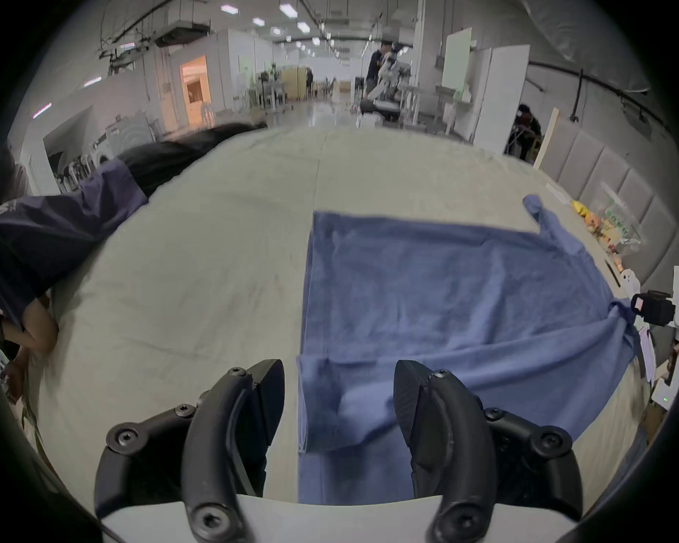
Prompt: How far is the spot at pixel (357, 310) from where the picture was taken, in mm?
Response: 183

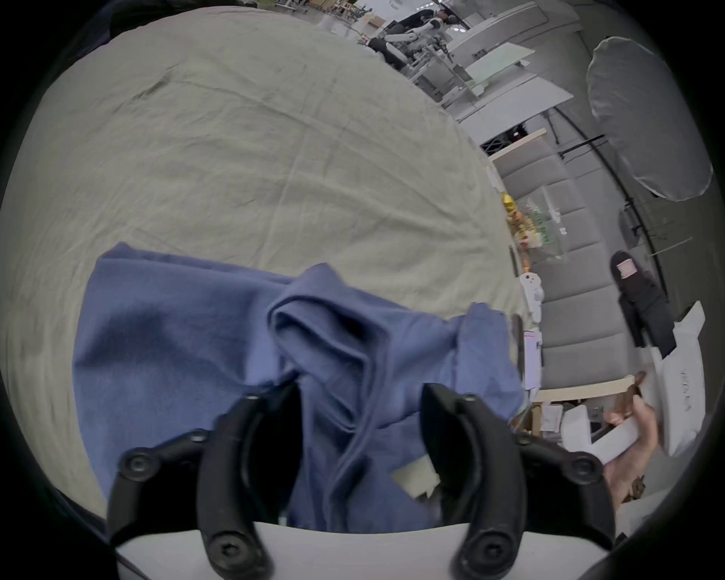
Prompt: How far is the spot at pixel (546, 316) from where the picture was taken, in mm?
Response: 586

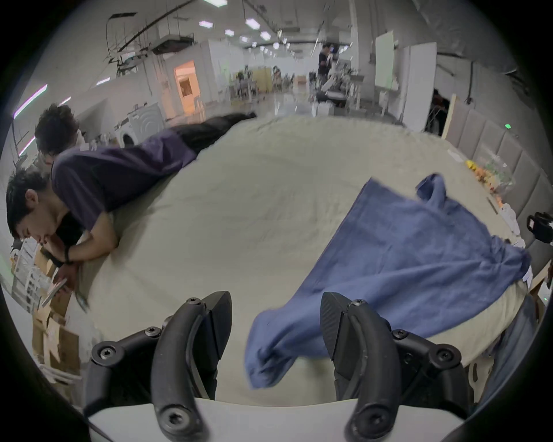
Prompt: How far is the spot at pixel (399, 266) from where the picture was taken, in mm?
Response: 218

